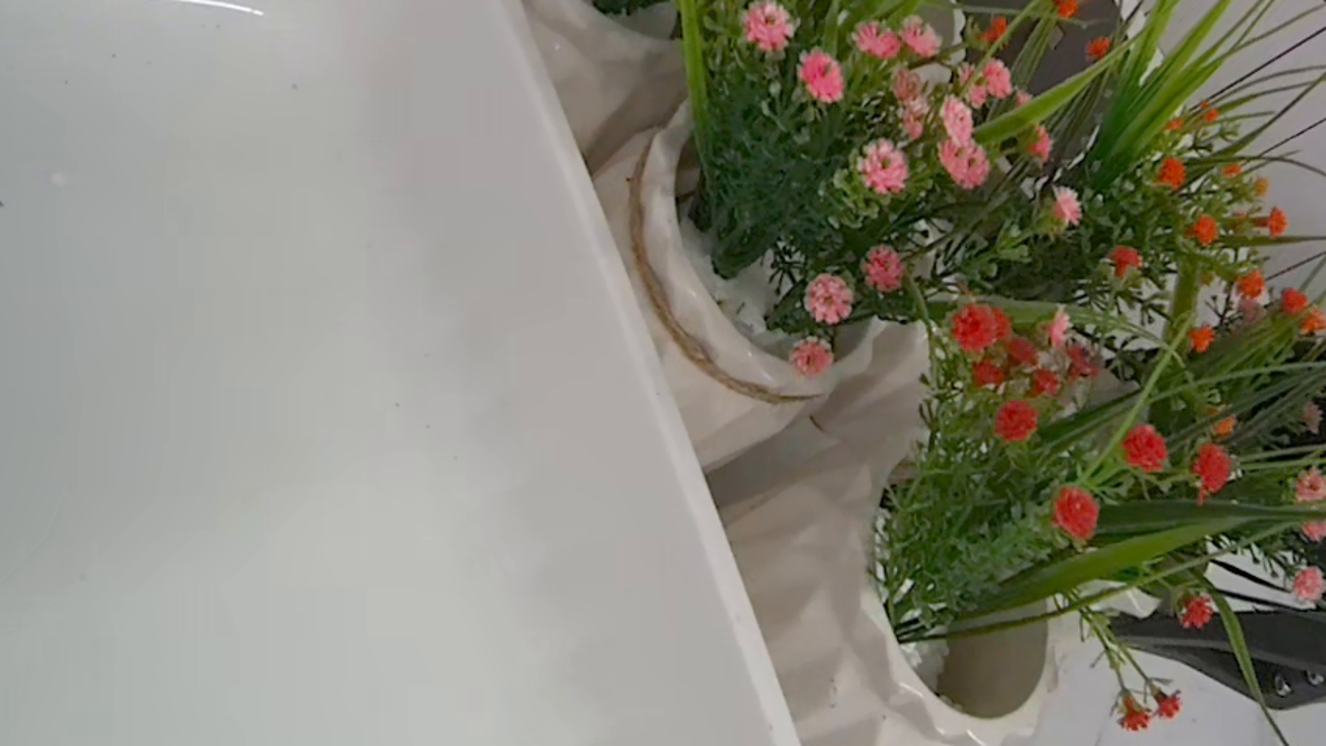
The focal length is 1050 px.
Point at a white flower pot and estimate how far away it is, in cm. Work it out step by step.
Location: (732, 380)
Endpoints: (614, 154), (778, 429)
Size in the image = √((778 - 614)² + (429 - 154)²) = 320 px
Real size ≈ 8.2 cm
Distance = focal length × real size / size in the image = 1050 × 8.2 / 320 = 26.9 cm
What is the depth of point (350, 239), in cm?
28.2
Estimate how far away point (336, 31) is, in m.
0.29
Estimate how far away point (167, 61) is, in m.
0.27
